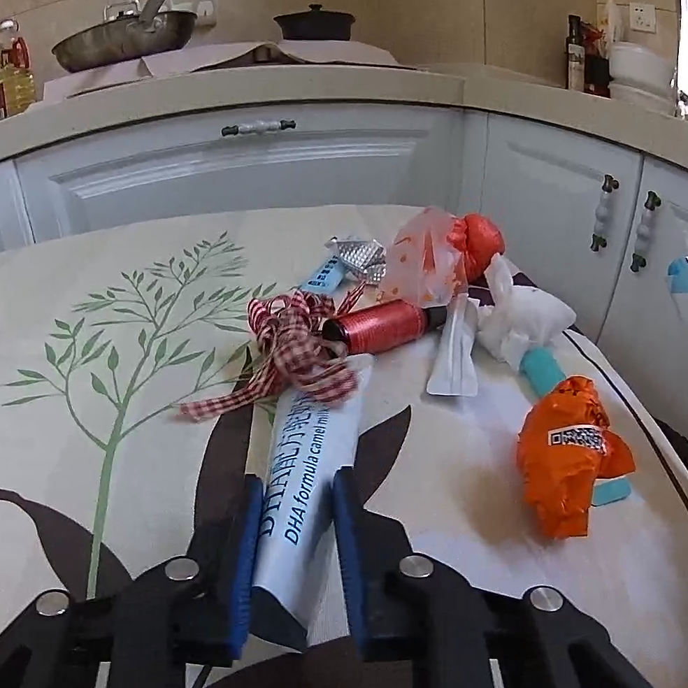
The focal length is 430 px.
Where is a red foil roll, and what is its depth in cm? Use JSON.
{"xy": [379, 327], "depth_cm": 20.3}
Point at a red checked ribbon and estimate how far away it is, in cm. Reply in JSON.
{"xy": [291, 359], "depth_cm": 15.7}
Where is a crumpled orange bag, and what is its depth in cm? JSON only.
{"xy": [568, 456], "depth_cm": 11.6}
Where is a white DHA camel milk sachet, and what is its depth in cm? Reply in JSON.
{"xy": [302, 470], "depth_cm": 11.7}
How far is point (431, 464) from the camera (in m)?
0.159
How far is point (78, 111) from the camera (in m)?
0.472
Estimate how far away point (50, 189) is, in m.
0.540
